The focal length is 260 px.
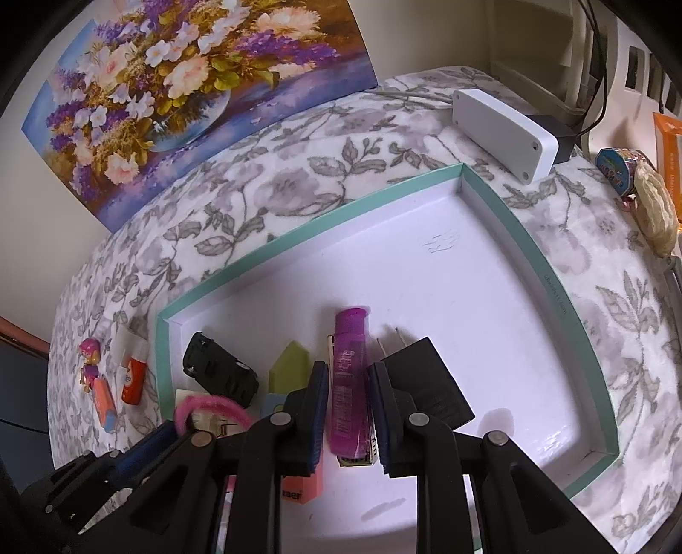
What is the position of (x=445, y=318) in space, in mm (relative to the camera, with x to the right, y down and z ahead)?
(62, 12, 155)

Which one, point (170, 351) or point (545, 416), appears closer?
point (545, 416)

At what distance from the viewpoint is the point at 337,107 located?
0.928ft

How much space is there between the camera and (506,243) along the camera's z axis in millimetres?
153

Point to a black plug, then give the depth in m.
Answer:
(426, 383), 0.120 m

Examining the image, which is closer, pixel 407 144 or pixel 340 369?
pixel 340 369

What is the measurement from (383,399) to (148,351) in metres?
0.267

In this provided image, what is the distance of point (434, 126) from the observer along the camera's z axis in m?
0.221

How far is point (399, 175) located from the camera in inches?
8.22

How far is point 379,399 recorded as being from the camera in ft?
0.308

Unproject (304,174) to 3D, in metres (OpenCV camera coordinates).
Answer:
(-0.041, -0.127, 0.241)

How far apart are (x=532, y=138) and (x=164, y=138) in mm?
467

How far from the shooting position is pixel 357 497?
0.422 ft

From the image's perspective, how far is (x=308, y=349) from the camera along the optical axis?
173mm

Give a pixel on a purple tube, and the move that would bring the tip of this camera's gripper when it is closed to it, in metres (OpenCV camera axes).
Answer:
(350, 366), offset (0.001, -0.002, 0.006)

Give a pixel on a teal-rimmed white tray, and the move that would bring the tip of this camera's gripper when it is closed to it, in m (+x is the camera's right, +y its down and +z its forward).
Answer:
[511, 238], offset (0.109, -0.077, 0.016)

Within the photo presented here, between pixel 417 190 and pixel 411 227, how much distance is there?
28 mm

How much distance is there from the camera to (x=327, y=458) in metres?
0.142

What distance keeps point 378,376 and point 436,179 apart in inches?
5.66
